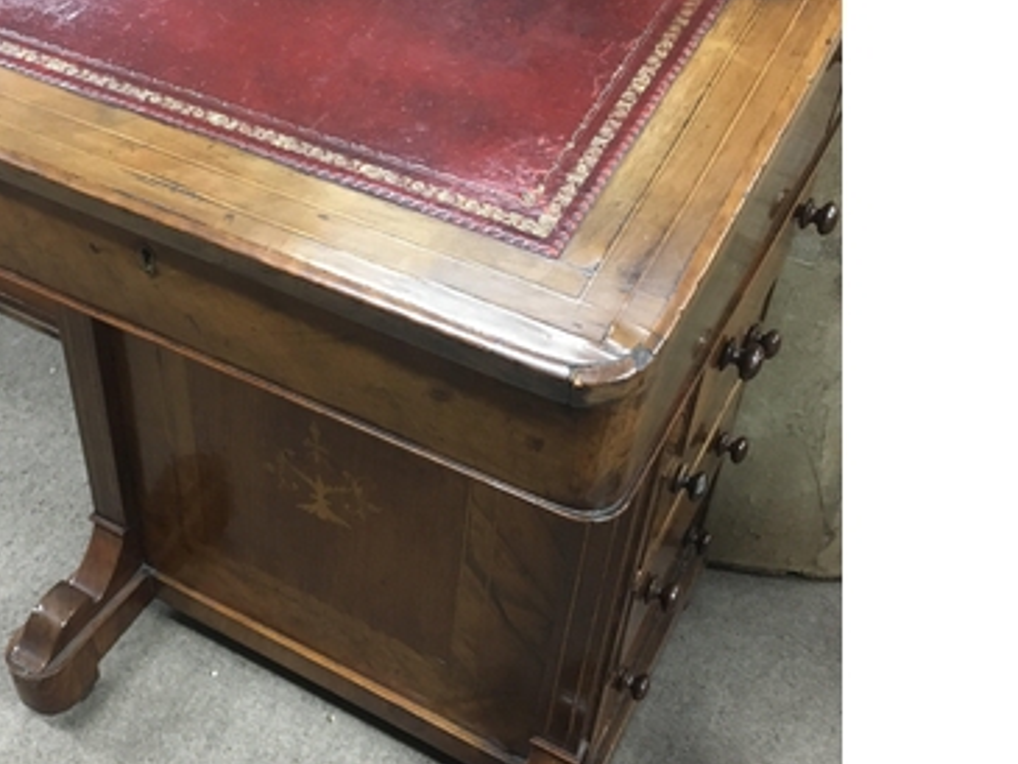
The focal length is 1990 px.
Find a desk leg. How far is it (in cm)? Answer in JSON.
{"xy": [107, 556], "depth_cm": 153.3}
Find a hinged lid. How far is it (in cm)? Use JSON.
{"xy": [372, 51], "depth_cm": 109.8}
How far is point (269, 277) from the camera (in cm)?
100.1
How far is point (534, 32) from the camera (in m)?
1.103
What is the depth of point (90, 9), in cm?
114.2
